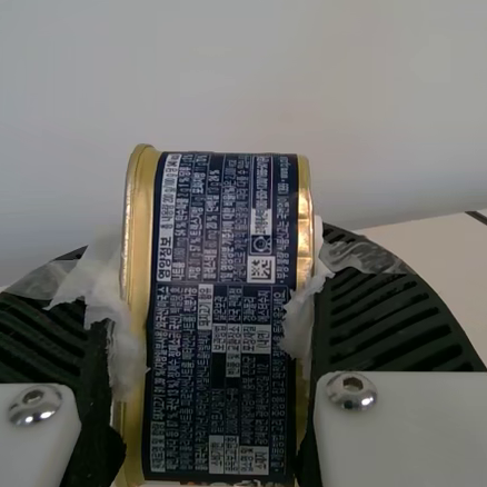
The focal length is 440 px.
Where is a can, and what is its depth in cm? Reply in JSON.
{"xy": [218, 225], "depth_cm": 10.3}
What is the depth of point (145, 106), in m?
0.34
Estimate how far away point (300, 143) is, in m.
0.41
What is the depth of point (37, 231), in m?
0.36
